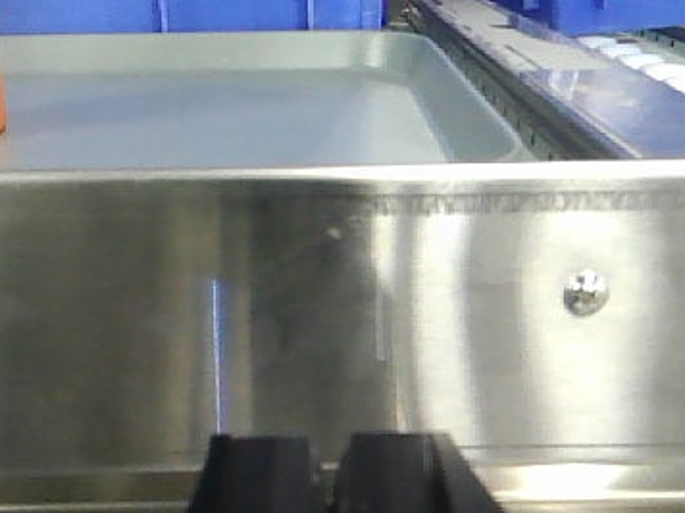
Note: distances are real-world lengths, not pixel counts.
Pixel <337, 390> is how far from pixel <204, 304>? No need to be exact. Measured point to point, pixel <204, 304> and pixel <337, 390> are 3 cm apart.
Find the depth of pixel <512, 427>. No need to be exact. From where the picture was taken, pixel <512, 427> is about 21 cm away.
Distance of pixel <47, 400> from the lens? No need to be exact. The distance from the camera to pixel <47, 400> is 20 cm.
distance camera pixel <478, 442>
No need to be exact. The distance from the camera to pixel <478, 442> comes out to 21 cm.
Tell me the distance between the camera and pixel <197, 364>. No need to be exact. Pixel <197, 364> is at a depth of 20 cm.
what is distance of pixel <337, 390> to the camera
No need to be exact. The scene depth at pixel <337, 390> is 20 cm.
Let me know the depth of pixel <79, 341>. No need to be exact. From where the picture was taken, pixel <79, 341> is about 20 cm away.
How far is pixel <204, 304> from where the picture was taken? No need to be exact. The depth of pixel <204, 304> is 19 cm.
